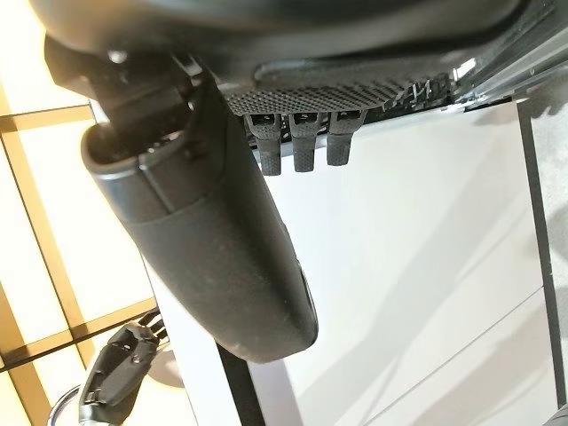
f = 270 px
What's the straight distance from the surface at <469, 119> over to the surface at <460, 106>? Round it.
11 cm
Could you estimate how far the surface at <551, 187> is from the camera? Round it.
62 cm
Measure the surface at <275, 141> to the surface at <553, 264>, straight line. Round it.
84 cm
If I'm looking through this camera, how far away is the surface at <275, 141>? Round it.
15 cm
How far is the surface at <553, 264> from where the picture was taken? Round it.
65 cm
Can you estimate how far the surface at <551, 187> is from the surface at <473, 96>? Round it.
38 cm
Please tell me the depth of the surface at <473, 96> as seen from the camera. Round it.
44 cm
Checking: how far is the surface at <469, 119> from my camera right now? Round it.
58 cm
